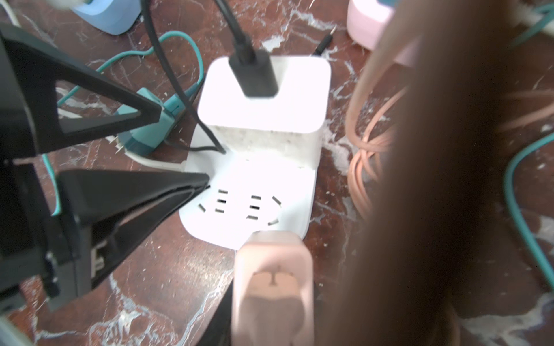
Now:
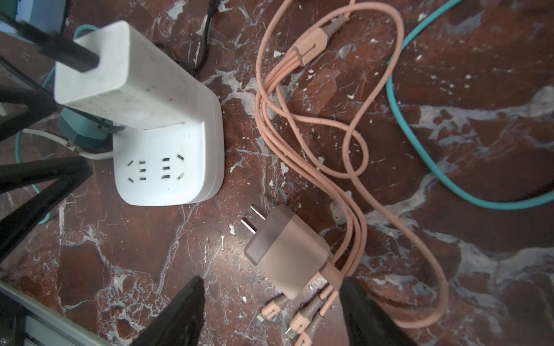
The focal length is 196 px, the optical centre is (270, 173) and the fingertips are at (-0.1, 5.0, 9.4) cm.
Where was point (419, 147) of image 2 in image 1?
[541, 260]
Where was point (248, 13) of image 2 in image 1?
[354, 69]
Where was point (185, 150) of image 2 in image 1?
[288, 195]
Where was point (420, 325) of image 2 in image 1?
out of view
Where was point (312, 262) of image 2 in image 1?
out of view
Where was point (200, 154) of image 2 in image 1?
[306, 205]
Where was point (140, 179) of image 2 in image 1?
[216, 210]
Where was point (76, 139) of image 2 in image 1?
[129, 141]
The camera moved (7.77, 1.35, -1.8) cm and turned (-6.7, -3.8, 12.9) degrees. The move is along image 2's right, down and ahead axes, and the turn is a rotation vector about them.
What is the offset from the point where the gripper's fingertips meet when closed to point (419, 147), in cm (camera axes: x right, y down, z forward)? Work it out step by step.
In image 1: (541, 260)
Lens distortion: small
Without the rotation = (541, 260) rotated by (6.7, 3.8, -12.9) degrees = (586, 174)
Shift in x = 586 - 419 = 167 px
Pixels from centre = 586 - 270 = 316 px
Depth = (focal length * move right - pixels from centre * move ahead) / shift = (196 * 7.77 - 316 * (-1.8)) / 167 = (1522.92 - (-568.8)) / 167 = 2091.72 / 167 = 12.5 cm
Right of the camera = (x - centre x) * depth / focal length = (419 - 270) * 12.5 / 196 = 9.5 cm
Down from the camera = (y - centre y) * depth / focal length = (147 - 173) * 12.5 / 196 = -1.7 cm
Offset = (right, down, depth) - fingertips = (9.5, -1.7, 12.5) - (-0.1, 5.0, 9.4) = (9.6, -6.7, 3.1) cm
If I closed now, would that point be between the fingertips? no
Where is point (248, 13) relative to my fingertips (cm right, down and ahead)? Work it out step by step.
In image 1: (354, 69)
Lens distortion: small
Without the rotation = (354, 69) rotated by (6.7, 3.8, -12.9) degrees = (346, 14)
Shift in x = 346 - 248 = 98 px
Pixels from centre = 346 - 270 = 76 px
Depth = (focal length * move right - pixels from centre * move ahead) / shift = (196 * 7.77 - 76 * (-1.8)) / 98 = (1522.92 - (-136.8)) / 98 = 1659.72 / 98 = 16.9 cm
Right of the camera ~ -1.9 cm
Down from the camera ~ -13.1 cm
Offset = (right, down, depth) - fingertips = (-1.9, -13.1, 16.9) - (-0.1, 5.0, 9.4) = (-1.8, -18.1, 7.5) cm
If I closed now, would that point be between the fingertips? no
